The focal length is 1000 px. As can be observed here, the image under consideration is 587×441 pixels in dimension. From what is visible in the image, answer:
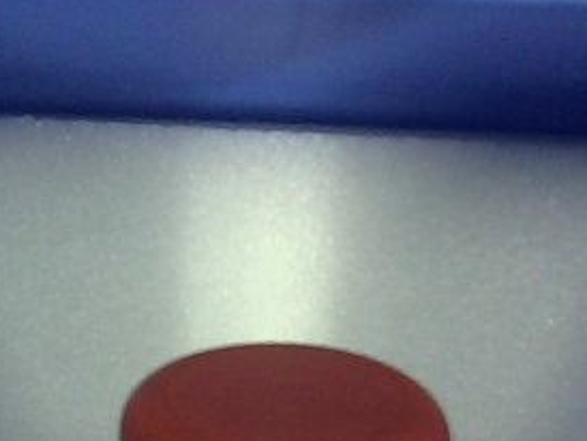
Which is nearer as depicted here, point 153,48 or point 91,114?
point 153,48

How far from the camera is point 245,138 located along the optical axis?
0.18 m

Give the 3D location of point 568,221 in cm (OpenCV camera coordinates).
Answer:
(5.0, 0.0, 18.8)

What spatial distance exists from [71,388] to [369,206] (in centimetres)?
6.6

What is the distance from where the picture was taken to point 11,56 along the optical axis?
162mm

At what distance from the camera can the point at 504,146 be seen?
0.19m

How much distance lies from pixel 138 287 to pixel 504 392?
0.07 metres

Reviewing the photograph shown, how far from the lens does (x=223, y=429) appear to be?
0.13m

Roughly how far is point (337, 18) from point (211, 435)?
0.06 meters

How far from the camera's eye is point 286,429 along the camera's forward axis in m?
0.13

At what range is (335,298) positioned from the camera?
187 millimetres

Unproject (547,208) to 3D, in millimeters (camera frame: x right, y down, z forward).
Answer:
(46, -2, 188)

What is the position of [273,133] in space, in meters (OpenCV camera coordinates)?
(-0.004, -0.016, 0.182)

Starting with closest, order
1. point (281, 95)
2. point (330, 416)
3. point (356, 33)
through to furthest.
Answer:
point (330, 416) → point (356, 33) → point (281, 95)

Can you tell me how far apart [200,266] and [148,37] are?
47 mm

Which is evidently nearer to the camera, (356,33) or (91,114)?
(356,33)

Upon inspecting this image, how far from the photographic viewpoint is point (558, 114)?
181mm

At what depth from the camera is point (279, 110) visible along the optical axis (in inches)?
7.11

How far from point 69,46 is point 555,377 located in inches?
4.25

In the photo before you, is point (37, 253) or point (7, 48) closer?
point (7, 48)

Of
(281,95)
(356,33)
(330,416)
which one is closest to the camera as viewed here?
(330,416)

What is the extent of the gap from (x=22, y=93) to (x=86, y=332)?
0.151ft

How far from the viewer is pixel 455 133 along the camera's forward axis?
0.19 metres
